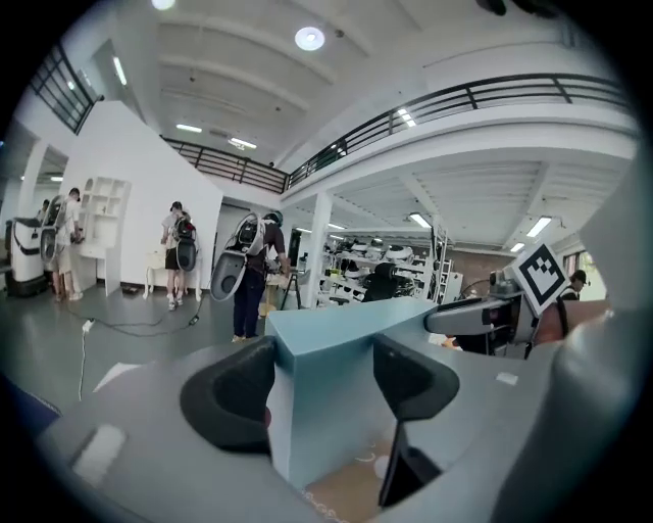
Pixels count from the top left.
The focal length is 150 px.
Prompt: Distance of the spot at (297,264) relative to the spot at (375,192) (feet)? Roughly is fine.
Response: 23 feet.

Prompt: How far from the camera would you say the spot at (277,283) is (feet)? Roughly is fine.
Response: 6 feet.

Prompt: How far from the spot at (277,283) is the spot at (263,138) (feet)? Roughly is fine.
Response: 24 feet.

